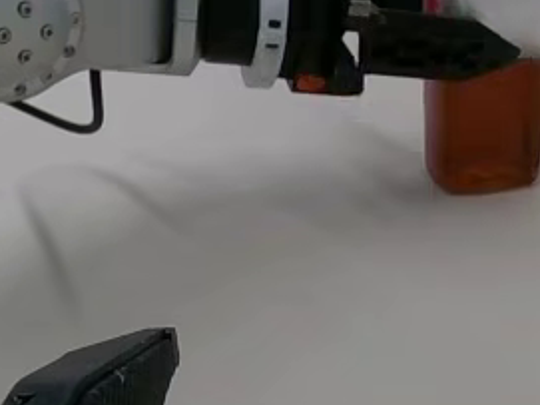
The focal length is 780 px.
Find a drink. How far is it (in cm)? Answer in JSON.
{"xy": [489, 124], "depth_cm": 36.9}
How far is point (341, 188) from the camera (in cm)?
39.5
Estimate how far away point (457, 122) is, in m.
0.367
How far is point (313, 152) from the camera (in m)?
0.429
